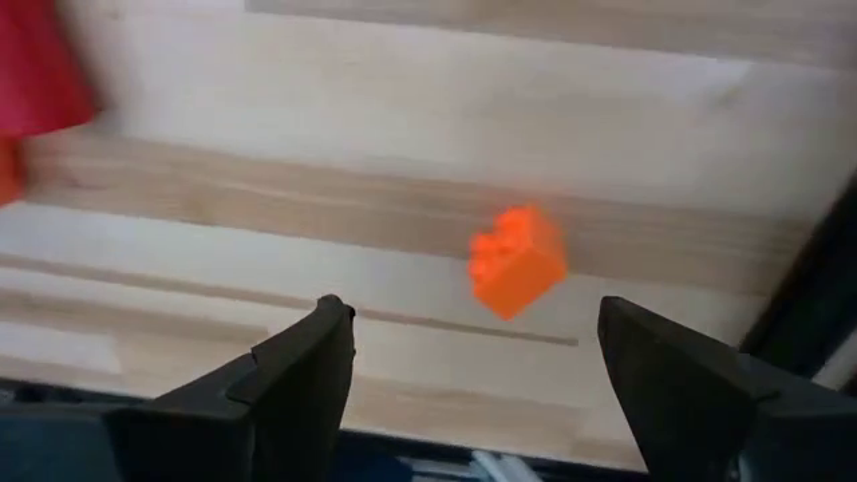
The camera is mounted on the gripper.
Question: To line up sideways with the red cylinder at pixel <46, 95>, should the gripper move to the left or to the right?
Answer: Left.

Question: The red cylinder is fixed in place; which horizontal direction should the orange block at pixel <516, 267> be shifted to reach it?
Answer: Left.

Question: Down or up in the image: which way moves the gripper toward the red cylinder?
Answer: Up.

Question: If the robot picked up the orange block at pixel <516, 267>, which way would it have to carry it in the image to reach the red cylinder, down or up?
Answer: Up.

